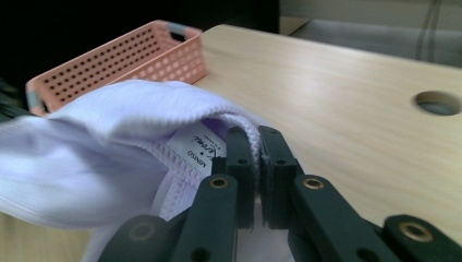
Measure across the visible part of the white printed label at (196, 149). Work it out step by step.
True size ≈ 2.1 cm
Edges: (186, 161), (213, 132)
Size in pixels = √((213 − 186)² + (161 − 132)²) = 40 px
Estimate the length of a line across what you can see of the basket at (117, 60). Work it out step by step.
True size ≈ 34.5 cm
Edges: (26, 83), (202, 46)
Size in pixels = √((202 − 26)² + (83 − 46)²) = 180 px
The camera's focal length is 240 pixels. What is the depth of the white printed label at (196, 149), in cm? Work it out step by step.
Distance from the camera = focal length × true size ÷ size in pixels = 240 × 2.1 ÷ 40 = 12.6 cm
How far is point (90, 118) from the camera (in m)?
0.135
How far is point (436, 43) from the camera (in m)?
1.172
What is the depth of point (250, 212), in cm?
8.1
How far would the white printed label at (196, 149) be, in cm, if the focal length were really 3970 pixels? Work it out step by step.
Distance from the camera = focal length × true size ÷ size in pixels = 3970 × 2.1 ÷ 40 = 208.4 cm
